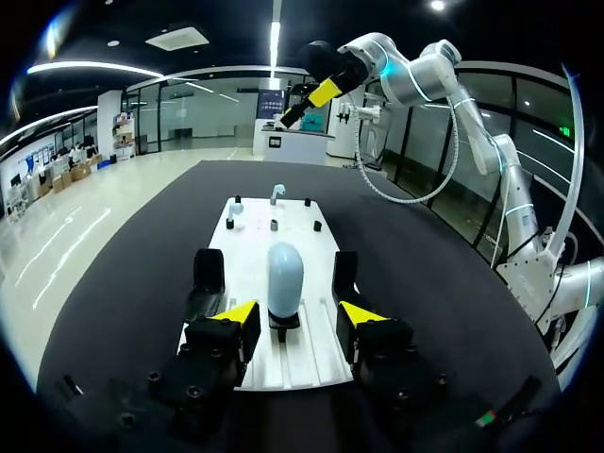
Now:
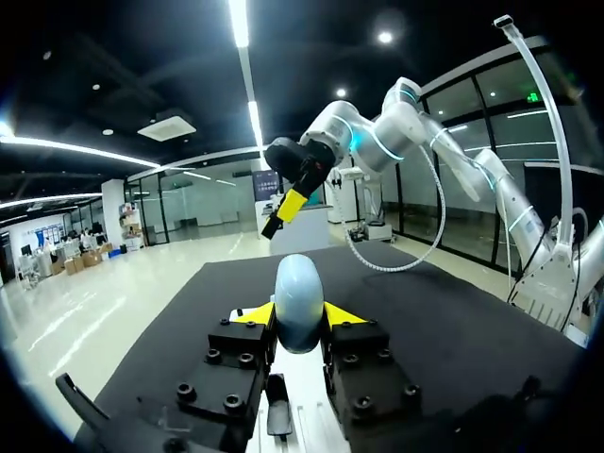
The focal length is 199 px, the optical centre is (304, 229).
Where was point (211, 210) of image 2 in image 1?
[209, 123]
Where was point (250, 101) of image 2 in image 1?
[274, 21]
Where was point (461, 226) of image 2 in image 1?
[455, 201]
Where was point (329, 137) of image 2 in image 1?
[367, 55]
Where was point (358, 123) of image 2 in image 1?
[395, 56]
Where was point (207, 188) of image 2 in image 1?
[208, 100]
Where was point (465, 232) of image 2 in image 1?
[456, 209]
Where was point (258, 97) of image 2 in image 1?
[283, 19]
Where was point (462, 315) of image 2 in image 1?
[456, 258]
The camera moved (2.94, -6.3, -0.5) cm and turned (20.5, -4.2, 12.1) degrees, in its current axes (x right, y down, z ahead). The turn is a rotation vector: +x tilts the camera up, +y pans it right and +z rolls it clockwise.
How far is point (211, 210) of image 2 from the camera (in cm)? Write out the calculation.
Match in image 1: (209, 123)
Lens distortion: too large to triangulate
Depth by eye ≈ 453.2 cm
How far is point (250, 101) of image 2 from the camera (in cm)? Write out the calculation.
Match in image 1: (274, 21)
Lens distortion: too large to triangulate
Depth by eye ≈ 240.5 cm
